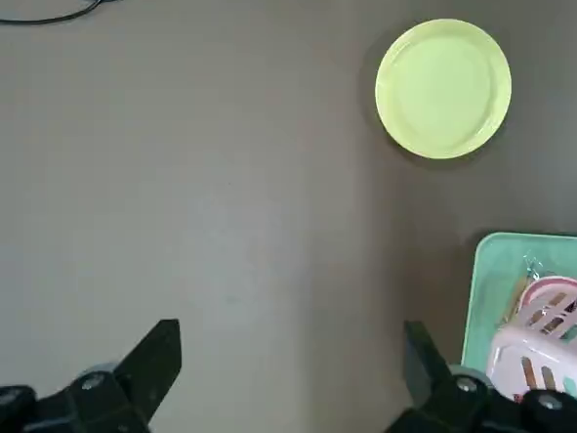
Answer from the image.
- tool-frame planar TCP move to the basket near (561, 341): Right: 21.4 cm / down: 8.5 cm.
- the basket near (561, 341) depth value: 31.6 cm.
